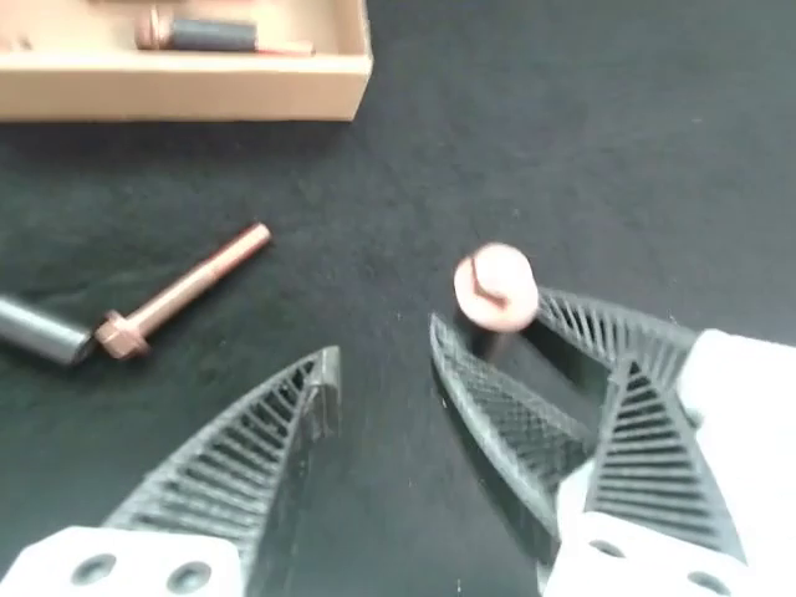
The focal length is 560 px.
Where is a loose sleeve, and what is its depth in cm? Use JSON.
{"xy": [44, 328], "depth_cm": 18.8}
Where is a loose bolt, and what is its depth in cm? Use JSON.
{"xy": [185, 292], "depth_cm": 20.2}
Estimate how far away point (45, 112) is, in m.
0.206
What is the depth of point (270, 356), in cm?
21.1
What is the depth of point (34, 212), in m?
0.203
